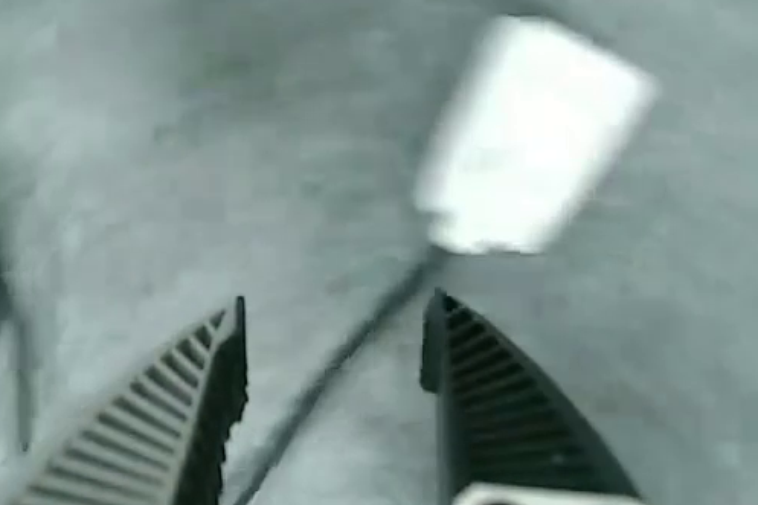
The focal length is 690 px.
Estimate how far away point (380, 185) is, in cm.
18.1
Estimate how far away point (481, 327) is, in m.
0.115
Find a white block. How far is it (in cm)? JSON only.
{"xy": [533, 136], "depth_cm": 15.5}
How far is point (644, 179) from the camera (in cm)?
17.4
